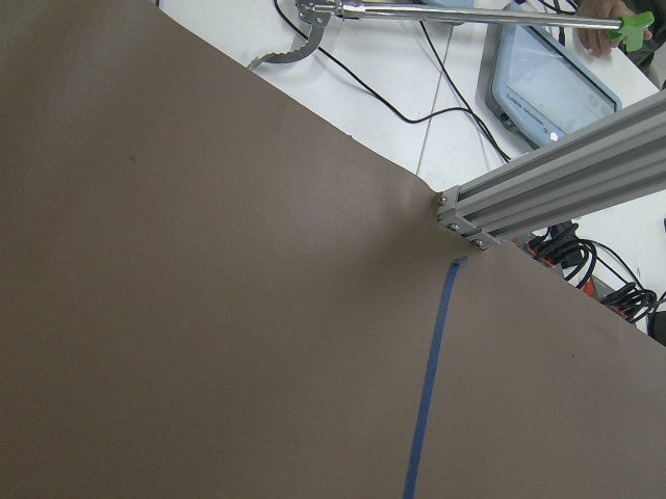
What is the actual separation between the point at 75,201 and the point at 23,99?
0.226 feet

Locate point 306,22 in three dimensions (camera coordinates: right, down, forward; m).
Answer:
(-0.032, -0.272, 0.571)

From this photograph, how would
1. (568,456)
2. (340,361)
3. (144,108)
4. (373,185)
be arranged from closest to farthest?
(144,108) < (340,361) < (373,185) < (568,456)

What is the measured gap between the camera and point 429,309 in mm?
421

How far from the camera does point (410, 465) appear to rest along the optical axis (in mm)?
370

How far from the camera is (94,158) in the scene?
0.305m

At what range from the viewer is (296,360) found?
34.3cm

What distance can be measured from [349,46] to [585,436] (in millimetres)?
514

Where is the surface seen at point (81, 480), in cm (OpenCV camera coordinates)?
(-13.6, 12.4, 26.1)

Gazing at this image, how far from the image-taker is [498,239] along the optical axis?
0.447 m

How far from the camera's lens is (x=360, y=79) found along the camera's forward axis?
59.4 centimetres

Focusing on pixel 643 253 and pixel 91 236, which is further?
pixel 643 253

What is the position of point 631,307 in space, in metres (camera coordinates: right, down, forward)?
(0.421, 0.078, 0.683)

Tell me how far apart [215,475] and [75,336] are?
0.118 metres

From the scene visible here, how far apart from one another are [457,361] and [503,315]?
80 mm

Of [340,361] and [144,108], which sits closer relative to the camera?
[144,108]

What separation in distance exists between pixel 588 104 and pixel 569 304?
45.9 centimetres

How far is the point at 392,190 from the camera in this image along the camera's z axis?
1.408 ft

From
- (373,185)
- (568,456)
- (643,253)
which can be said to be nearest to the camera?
(373,185)

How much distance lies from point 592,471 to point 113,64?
0.557m

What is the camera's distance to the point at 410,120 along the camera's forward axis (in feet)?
2.044

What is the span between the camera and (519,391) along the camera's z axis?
455 millimetres

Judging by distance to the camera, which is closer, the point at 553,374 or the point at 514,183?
the point at 514,183
